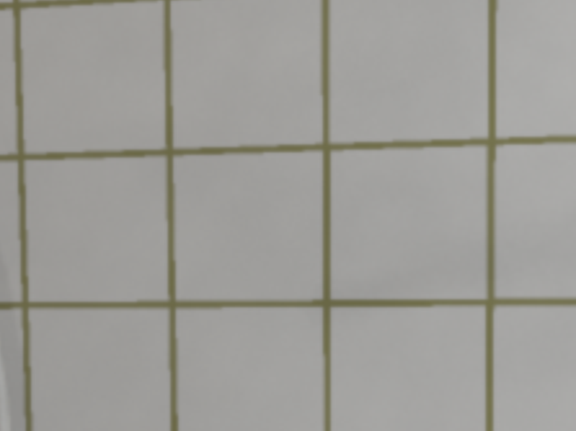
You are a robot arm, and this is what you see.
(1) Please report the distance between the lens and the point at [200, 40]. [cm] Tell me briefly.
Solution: The point at [200, 40] is at a depth of 17.1 cm.
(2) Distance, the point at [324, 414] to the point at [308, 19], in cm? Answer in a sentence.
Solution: The direct distance between the point at [324, 414] and the point at [308, 19] works out to 9.1 cm.
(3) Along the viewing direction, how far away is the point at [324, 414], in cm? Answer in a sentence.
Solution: Relative to the camera, the point at [324, 414] sits at a depth of 17.1 cm.
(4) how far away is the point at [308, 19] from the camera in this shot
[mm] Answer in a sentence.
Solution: In this image, the depth of the point at [308, 19] is roughly 173 mm.
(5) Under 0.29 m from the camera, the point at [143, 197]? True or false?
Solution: True
